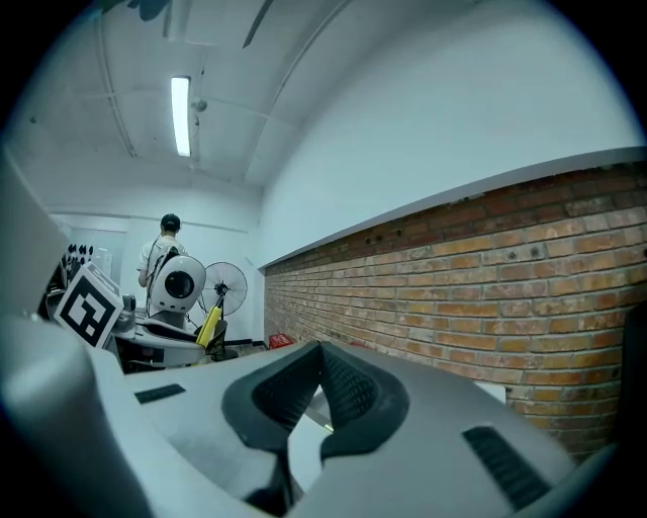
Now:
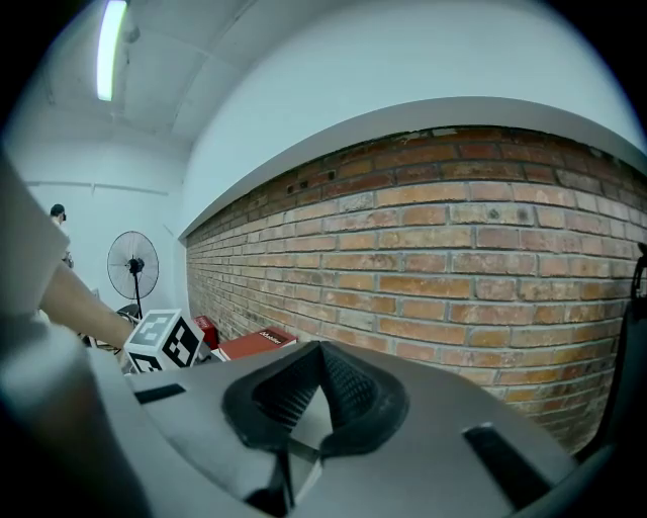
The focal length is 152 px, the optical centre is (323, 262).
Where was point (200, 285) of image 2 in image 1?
[280, 308]
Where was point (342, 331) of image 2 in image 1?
[410, 343]
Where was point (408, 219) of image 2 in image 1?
[454, 264]
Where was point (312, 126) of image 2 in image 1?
[386, 205]
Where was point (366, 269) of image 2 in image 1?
[428, 299]
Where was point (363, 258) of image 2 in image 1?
[425, 291]
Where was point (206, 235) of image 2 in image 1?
[289, 268]
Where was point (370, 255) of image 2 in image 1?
[430, 289]
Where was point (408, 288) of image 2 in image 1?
[456, 311]
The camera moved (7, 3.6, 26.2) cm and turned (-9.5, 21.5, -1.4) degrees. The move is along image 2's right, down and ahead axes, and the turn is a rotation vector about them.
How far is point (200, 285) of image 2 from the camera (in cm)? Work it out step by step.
Same point in image 1: (280, 308)
Lens distortion: too large to triangulate
Depth by eye ≈ 130.1 cm
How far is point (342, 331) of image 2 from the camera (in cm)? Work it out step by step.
Same point in image 1: (410, 343)
Lens distortion: too large to triangulate
Depth by eye ≈ 44.8 cm
